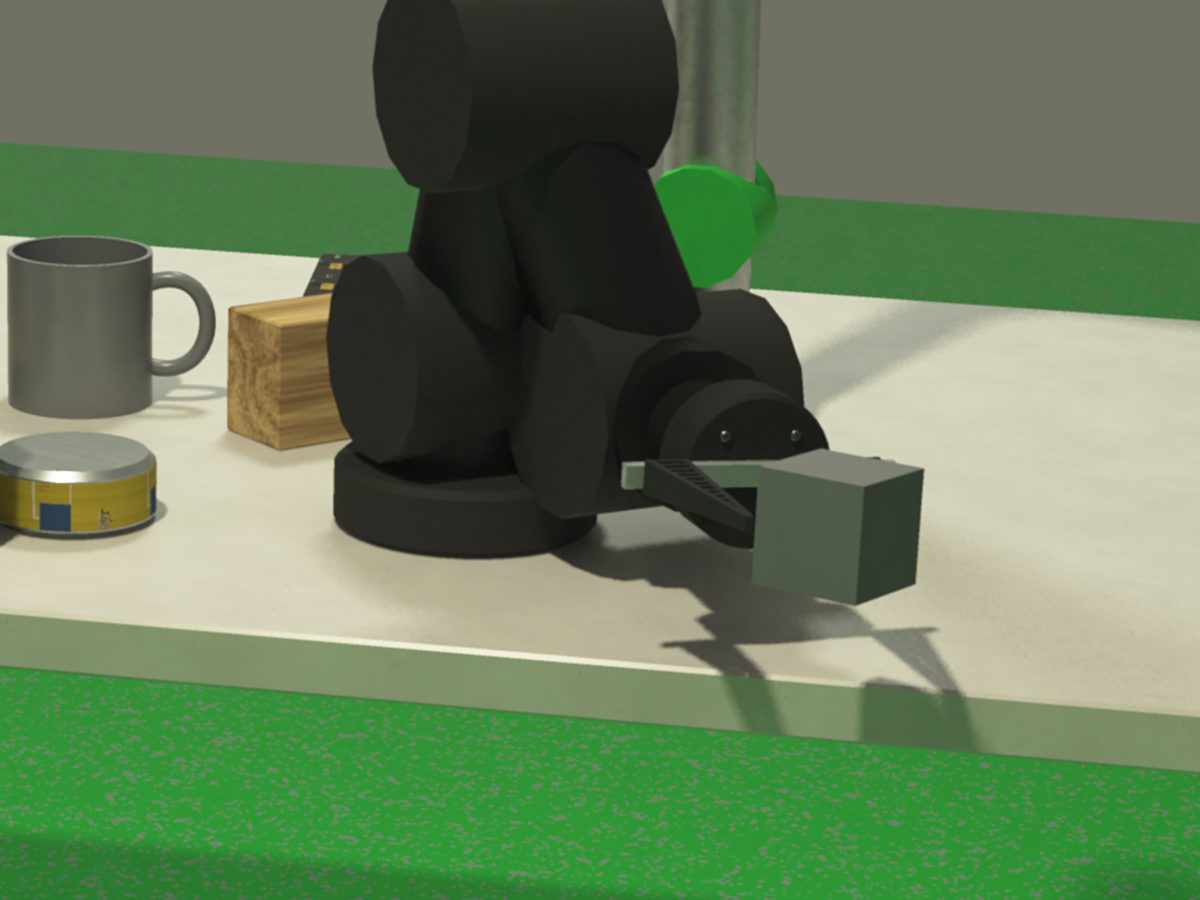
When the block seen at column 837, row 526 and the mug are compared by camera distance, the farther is the mug.
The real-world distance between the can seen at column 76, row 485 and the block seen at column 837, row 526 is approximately 0.4 m.
